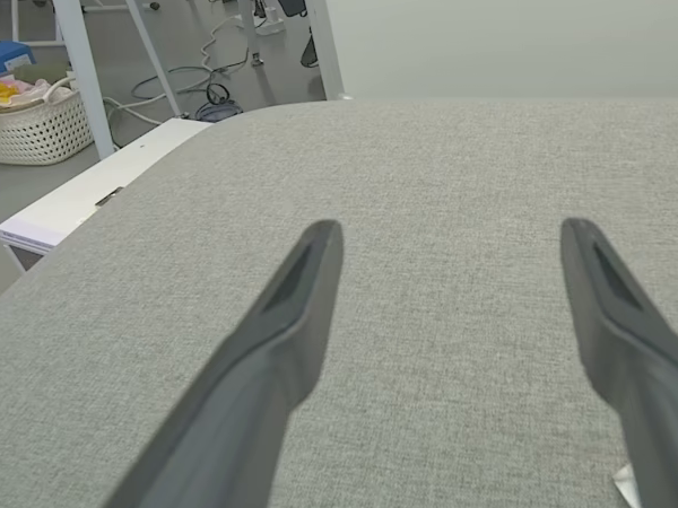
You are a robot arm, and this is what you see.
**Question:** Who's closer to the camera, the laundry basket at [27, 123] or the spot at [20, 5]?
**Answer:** The laundry basket at [27, 123].

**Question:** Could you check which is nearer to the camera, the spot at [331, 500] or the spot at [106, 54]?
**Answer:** The spot at [331, 500].

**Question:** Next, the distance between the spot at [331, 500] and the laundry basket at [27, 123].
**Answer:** 1.314 metres.

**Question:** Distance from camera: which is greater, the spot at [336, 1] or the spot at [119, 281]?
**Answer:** The spot at [336, 1].

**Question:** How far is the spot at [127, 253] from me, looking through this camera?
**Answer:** 0.359 metres.

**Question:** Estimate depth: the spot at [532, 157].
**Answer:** 0.333 metres.

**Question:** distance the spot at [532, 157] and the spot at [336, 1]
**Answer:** 0.451 metres.

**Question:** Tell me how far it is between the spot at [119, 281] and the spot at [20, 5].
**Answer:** 2.671 metres.

